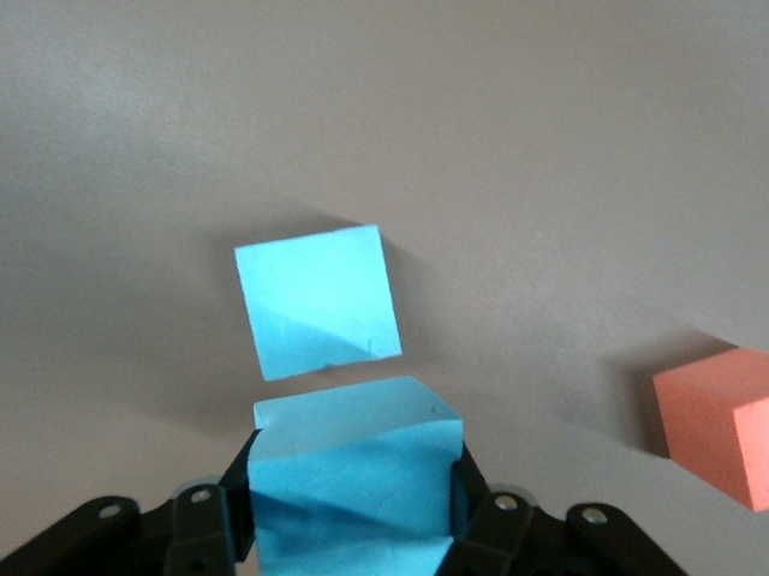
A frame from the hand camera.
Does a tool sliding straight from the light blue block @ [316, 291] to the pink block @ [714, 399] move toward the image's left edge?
no
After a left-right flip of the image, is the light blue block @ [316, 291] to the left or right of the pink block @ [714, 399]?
right
